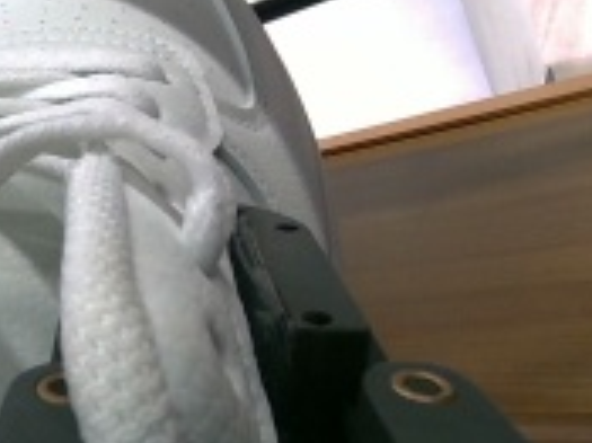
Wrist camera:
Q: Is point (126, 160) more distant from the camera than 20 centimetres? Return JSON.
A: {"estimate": false}
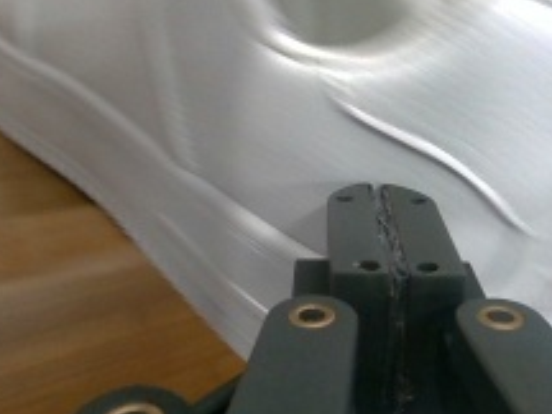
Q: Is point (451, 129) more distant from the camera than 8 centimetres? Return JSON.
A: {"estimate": true}
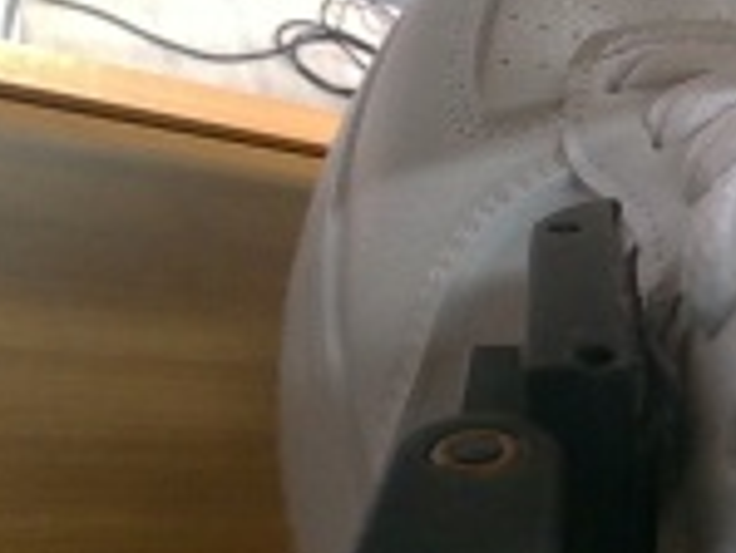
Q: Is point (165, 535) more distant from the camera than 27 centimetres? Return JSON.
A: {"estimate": false}
